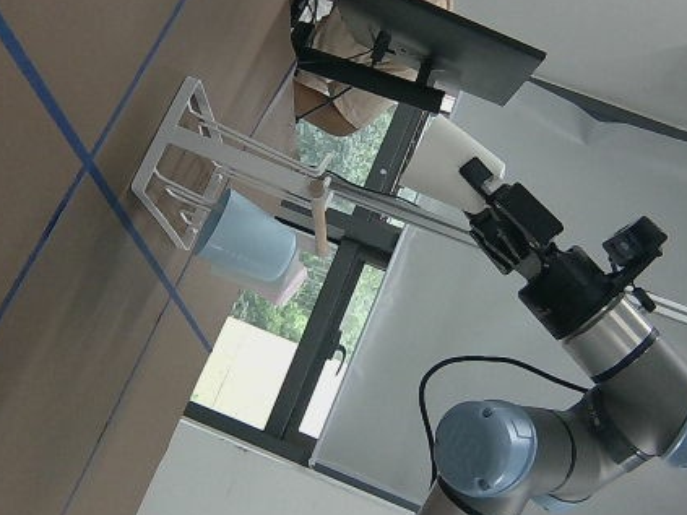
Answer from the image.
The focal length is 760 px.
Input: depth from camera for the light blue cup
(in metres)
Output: 0.728
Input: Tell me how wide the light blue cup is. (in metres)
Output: 0.090
